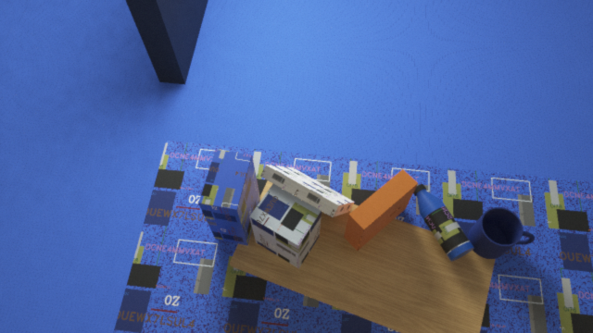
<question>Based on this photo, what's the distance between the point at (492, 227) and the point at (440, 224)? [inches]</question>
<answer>5.5 inches</answer>
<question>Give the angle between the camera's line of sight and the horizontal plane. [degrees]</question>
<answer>63 deg</answer>
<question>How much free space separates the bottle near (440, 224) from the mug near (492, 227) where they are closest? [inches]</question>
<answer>0.4 inches</answer>
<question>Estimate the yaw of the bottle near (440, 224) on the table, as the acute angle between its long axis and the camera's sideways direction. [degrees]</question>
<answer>64 deg</answer>
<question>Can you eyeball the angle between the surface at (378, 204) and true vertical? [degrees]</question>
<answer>90 deg</answer>
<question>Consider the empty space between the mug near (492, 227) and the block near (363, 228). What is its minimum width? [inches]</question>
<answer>5.8 inches</answer>
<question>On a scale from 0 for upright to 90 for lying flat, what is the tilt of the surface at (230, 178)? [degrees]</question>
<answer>90 deg</answer>
